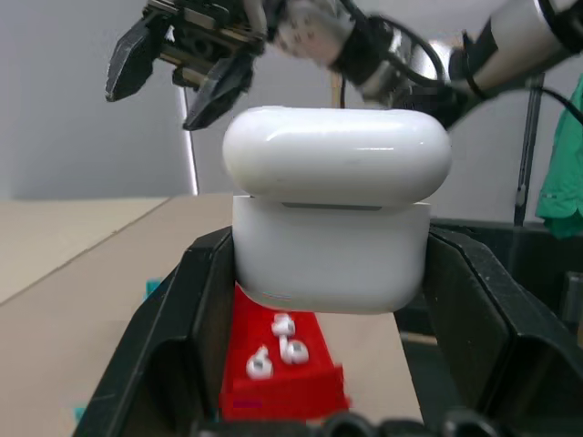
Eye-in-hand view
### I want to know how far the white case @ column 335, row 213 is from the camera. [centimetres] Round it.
9 cm

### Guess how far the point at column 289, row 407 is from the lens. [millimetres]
200 mm

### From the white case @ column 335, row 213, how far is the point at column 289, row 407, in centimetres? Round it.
16 cm

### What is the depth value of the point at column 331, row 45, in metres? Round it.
0.31 m

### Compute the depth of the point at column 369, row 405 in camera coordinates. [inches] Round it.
8 in

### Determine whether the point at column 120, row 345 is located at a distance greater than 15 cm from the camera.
no

